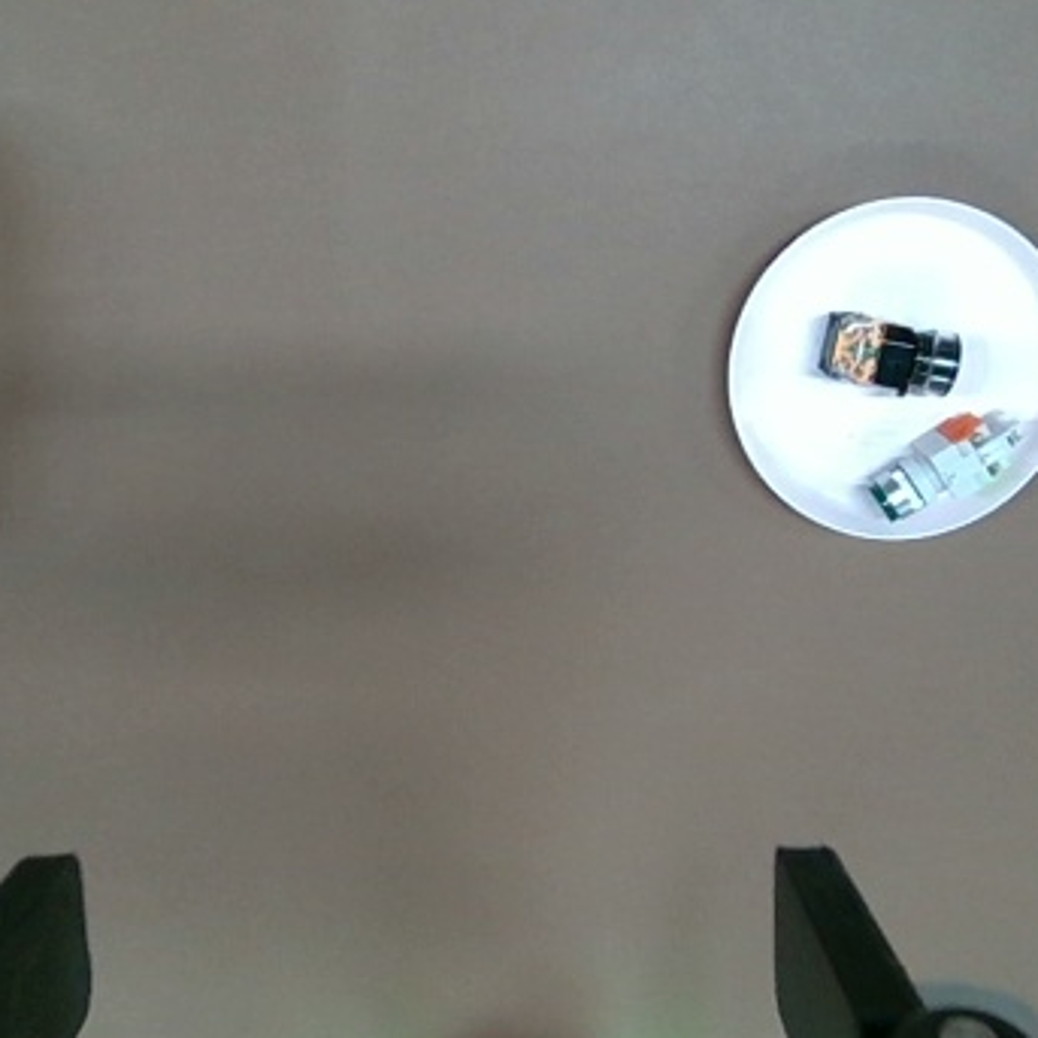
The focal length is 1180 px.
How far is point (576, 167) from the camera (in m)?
0.625
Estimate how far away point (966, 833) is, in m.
0.695
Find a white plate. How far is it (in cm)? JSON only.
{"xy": [918, 261], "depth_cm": 62.0}
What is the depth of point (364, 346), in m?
0.652
